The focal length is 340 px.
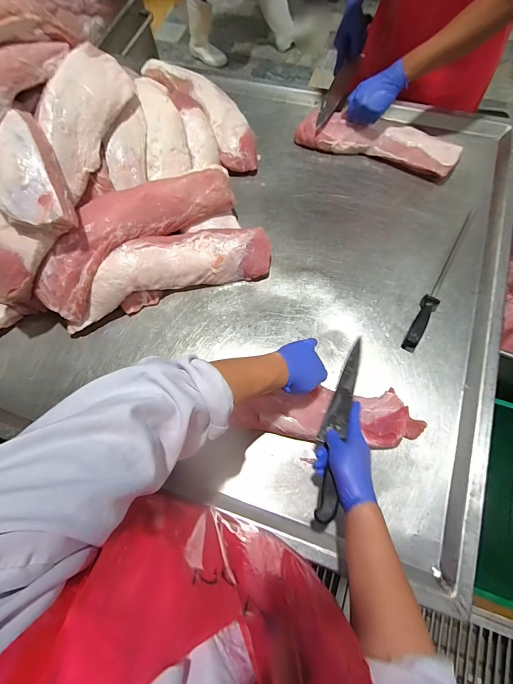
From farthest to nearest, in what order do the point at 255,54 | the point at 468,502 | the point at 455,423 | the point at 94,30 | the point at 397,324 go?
the point at 255,54, the point at 94,30, the point at 397,324, the point at 455,423, the point at 468,502

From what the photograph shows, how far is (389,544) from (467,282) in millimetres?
588

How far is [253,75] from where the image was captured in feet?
7.235

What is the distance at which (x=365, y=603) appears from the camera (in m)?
0.414

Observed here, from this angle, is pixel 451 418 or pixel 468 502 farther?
pixel 451 418

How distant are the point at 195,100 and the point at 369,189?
1.723ft

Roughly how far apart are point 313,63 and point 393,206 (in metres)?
1.958

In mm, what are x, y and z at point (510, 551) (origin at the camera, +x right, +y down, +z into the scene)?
(692, 570, 922)

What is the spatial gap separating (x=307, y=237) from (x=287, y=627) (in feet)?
2.472

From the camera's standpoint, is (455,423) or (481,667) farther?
(481,667)

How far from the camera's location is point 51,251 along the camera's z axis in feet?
2.196

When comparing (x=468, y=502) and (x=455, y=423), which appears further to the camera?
(x=455, y=423)

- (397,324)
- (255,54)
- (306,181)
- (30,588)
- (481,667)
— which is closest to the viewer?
(30,588)

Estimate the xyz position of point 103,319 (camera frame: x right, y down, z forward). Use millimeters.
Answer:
(-345, -52, 762)

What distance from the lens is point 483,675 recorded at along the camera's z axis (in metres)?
1.246

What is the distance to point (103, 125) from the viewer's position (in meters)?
0.708

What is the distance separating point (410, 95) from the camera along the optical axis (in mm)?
922

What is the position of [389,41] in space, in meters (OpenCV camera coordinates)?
(0.352, -0.794, 0.893)

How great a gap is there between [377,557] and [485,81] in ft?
3.844

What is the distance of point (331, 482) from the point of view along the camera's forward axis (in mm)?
532

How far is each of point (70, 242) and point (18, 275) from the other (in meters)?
0.115

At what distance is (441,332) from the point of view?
72.0 cm

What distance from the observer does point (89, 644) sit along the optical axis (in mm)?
189
